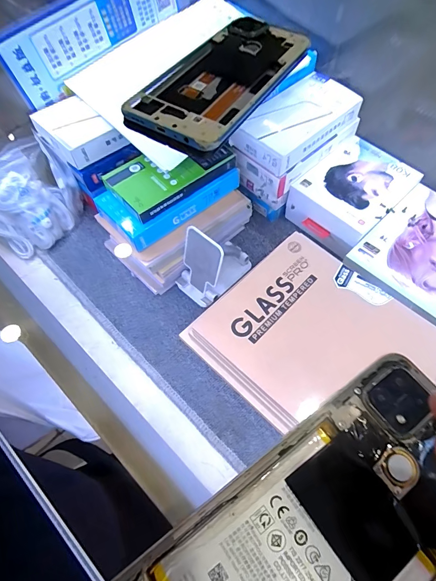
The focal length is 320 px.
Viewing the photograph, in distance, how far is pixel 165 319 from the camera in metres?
0.471

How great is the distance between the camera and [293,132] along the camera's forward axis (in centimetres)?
48.4

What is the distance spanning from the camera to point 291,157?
46.8cm

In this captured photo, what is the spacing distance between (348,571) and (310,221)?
0.469 meters

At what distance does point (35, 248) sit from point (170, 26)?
0.415 m

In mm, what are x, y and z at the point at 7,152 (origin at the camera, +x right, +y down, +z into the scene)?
(-294, -191, 502)

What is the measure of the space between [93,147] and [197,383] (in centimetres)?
35.3

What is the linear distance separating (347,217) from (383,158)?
141mm

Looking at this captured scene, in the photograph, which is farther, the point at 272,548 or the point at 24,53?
the point at 24,53

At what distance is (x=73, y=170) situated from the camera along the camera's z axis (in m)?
0.505

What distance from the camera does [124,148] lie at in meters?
0.502

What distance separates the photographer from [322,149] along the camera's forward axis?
51.6cm

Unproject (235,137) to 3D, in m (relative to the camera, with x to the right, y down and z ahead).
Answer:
(0.030, -0.224, 0.498)

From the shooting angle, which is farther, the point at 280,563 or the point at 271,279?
the point at 271,279

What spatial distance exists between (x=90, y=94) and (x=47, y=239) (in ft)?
0.782

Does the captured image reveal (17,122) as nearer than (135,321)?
No

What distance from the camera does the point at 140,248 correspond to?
1.526 ft

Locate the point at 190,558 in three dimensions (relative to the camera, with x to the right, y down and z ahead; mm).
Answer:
(-10, 98, 107)

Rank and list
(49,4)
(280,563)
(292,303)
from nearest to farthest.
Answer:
1. (280,563)
2. (292,303)
3. (49,4)

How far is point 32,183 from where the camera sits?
510mm

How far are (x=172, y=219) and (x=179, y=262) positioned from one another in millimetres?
60

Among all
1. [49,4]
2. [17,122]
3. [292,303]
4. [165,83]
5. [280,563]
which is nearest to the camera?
[280,563]

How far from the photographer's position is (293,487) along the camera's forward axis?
0.382ft
